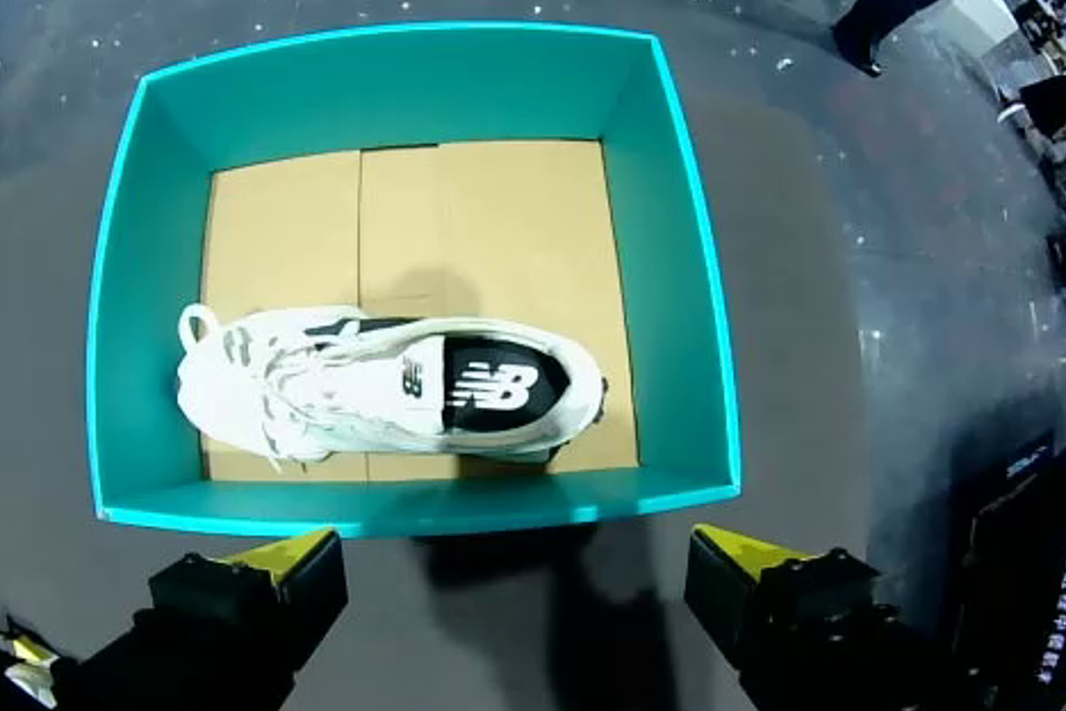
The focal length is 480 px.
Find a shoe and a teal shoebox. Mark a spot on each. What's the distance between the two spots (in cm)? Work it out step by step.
Shoe: pixel (331, 379), depth ~ 25.8 cm
Teal shoebox: pixel (406, 83), depth ~ 29.7 cm
Difference across the image ~ 21.0 cm
Depth difference = 29.7 - 25.8 = 3.9 cm
Distance = sqrt(difference across the image**2 + depth difference**2) = sqrt(21.0**2 + 3.9**2) = 21.4 cm
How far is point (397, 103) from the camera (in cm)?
31.9
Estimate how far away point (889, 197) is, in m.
1.395
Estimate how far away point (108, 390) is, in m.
0.215
